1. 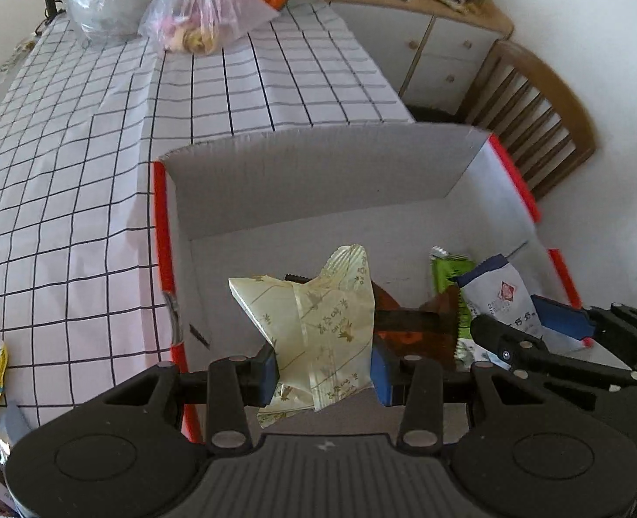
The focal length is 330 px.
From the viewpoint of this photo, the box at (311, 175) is 25.2 centimeters away.
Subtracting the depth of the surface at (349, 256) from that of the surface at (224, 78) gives 24.1 centimeters.
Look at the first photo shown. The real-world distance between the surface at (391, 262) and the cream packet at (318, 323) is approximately 18.3 centimeters.
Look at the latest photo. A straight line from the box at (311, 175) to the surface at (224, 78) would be 25.7 centimeters long.
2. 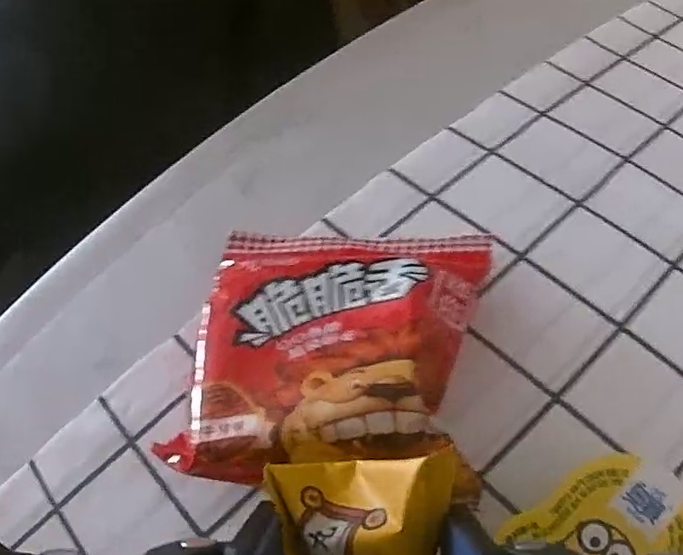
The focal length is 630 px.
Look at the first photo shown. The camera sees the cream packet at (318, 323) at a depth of 13.2 centimeters.
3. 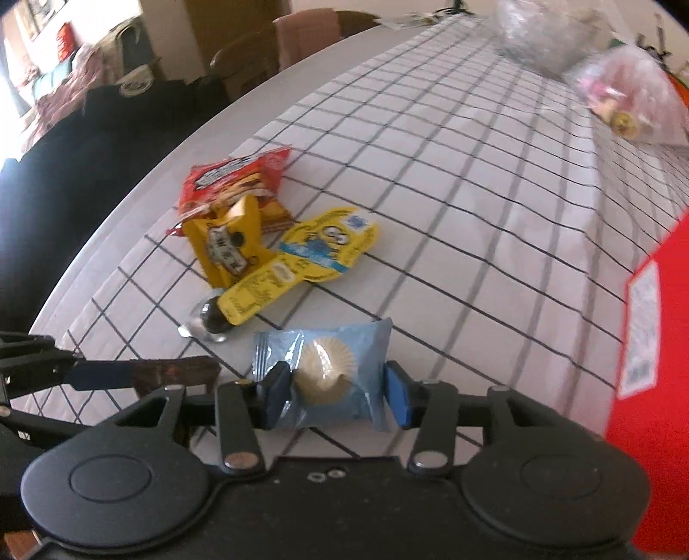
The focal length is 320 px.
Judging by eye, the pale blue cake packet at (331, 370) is 13.3 centimeters from the camera.
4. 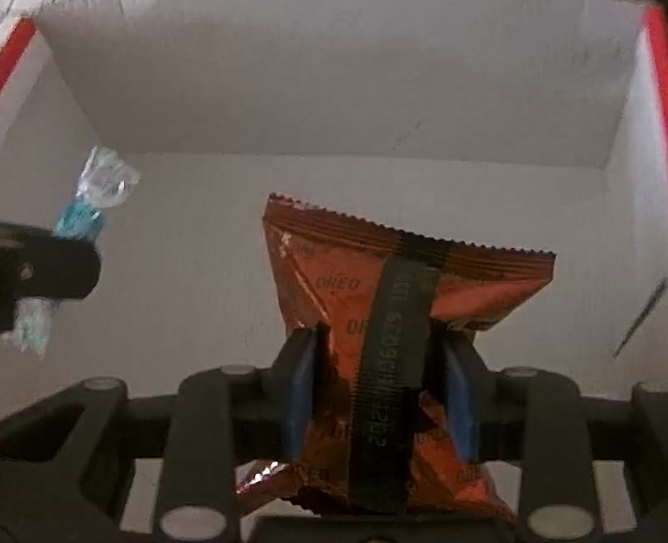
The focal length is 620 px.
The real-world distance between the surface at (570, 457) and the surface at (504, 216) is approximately 22.5 centimeters.
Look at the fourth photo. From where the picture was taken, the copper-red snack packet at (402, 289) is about 13.5 centimeters away.
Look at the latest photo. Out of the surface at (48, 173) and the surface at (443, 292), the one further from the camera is the surface at (48, 173).
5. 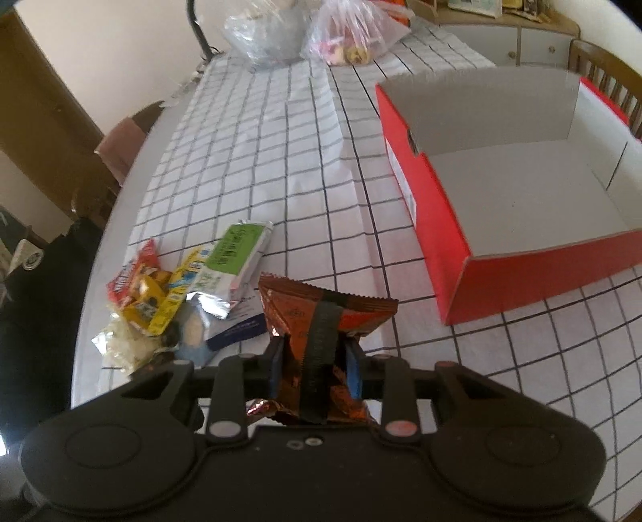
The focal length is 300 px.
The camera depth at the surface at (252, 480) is 4.3 centimeters.
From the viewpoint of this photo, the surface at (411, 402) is 6.6 centimeters away.
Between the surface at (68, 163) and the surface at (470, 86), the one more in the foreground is the surface at (470, 86).
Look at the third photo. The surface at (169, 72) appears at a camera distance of 137.7 centimeters.
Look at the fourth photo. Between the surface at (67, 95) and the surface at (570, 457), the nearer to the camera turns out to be the surface at (570, 457).
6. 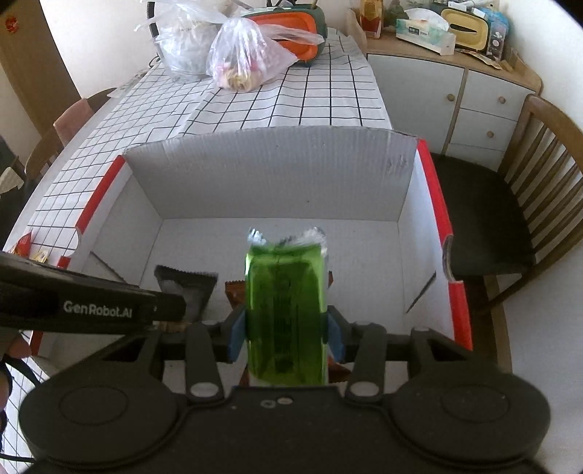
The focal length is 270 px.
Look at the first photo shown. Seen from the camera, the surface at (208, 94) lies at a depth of 36.8 centimeters.
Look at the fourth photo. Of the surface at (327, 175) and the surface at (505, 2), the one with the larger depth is the surface at (327, 175).
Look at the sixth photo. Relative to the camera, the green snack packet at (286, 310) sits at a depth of 12.7 centimeters.
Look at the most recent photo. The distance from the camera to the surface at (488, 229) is 59.4 centimeters.
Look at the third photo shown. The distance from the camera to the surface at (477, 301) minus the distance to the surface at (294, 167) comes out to -7.8 centimeters.
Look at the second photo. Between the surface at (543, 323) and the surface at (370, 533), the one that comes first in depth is the surface at (370, 533).
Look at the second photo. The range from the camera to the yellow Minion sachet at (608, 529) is 15.3 centimeters.
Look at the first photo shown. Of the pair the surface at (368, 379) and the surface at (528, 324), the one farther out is the surface at (528, 324).
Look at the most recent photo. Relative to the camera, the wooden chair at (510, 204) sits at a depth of 62.9 centimeters.
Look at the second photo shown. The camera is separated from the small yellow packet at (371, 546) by 12.5 centimeters.
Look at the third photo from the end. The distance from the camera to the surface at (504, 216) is 28.3 centimeters.
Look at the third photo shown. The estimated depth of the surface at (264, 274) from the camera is 20.1 centimeters.
